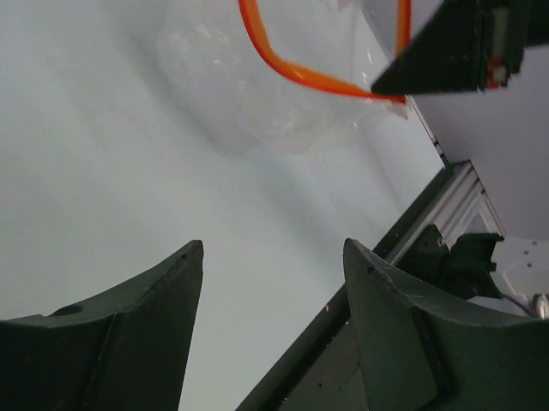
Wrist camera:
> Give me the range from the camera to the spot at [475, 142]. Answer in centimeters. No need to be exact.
68 centimeters.
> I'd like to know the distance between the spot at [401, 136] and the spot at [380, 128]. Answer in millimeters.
57 millimeters.
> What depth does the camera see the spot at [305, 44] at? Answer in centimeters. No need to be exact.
53 centimeters.
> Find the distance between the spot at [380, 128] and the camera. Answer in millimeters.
587 millimeters.
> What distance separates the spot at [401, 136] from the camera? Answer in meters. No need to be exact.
0.62 meters.
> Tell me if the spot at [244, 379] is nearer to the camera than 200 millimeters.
Nope.
